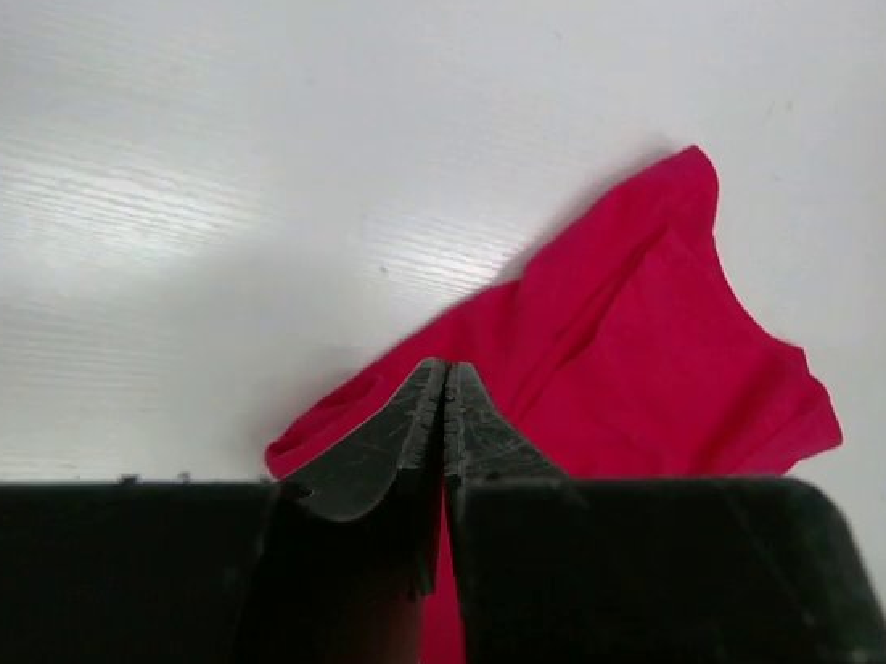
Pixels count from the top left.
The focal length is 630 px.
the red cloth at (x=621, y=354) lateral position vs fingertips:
Right: 95 mm
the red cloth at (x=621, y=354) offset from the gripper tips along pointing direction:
129 mm
